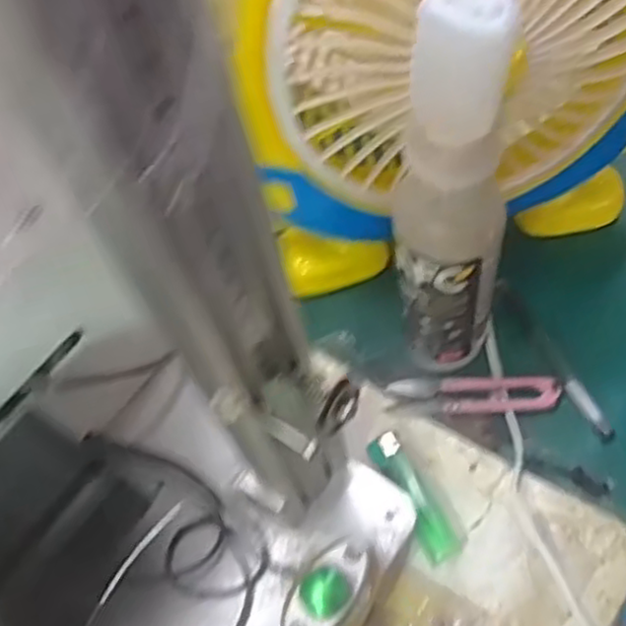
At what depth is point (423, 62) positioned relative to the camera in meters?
0.265

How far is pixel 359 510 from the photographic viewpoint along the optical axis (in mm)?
380

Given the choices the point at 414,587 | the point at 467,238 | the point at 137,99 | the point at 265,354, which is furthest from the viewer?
the point at 414,587

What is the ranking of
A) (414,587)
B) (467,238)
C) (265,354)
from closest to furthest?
1. (265,354)
2. (467,238)
3. (414,587)

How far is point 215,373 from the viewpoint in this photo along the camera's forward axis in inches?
9.08

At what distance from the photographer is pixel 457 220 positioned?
325mm

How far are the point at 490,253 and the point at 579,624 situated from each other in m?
0.192

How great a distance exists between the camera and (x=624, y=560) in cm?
35.1

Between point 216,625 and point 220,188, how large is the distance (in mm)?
254

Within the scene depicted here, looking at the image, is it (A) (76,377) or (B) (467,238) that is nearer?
(B) (467,238)

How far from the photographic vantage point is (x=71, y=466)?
0.993 feet

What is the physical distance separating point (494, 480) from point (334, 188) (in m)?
0.180

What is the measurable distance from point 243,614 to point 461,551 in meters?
0.118

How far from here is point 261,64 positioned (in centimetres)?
33.8

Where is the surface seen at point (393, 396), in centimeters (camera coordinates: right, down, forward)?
(4.9, 5.1, 42.9)

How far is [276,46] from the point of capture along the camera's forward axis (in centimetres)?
33.1

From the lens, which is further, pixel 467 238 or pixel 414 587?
pixel 414 587

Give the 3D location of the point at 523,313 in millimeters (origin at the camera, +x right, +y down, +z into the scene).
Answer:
(131, 1, 441)

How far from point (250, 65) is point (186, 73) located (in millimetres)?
190

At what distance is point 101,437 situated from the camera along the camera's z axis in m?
0.418

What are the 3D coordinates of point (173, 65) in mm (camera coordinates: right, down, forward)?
(-25, -46, 153)

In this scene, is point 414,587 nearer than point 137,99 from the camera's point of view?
No

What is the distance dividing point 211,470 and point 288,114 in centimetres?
18.6
